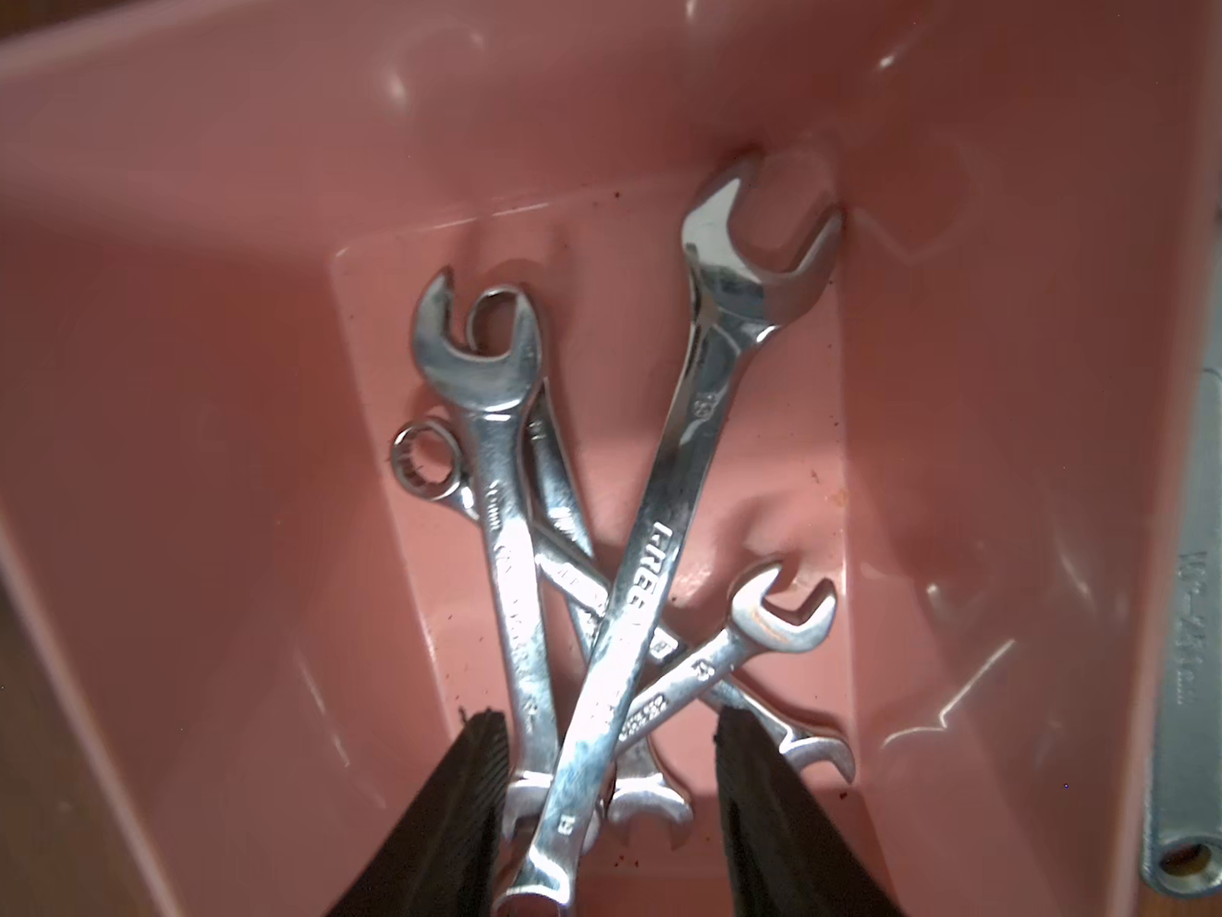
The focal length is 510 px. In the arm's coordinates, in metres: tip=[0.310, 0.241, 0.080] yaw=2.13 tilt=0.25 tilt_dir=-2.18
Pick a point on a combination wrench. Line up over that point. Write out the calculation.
Combination wrench: pixel (485, 387)
Where the gripper would land: (642, 607)
Error right in the picture: about -0.039 m
Error up in the picture: about 0.056 m
Picture right, in the arm's axes = (cos(yaw), sin(yaw)) = (cos(2.13), sin(2.13)) = (-0.531, 0.848)
Picture up, in the arm's axes = (-sin(yaw), cos(yaw)) = (-0.848, -0.531)
Move = error right * picture right + error up * picture up = -0.039 * (-0.531, 0.848) + 0.056 * (-0.848, -0.531) = (-0.027, -0.063) m
New position = tip + move = (0.310, 0.241) + (-0.027, -0.063) = (0.283, 0.178) m
Distance to move = sqrt((-0.027)^2 + (-0.063)^2) = 0.069 m
Lined up before the move (within 0.02 m)? 0.069 >= 0.02, so no
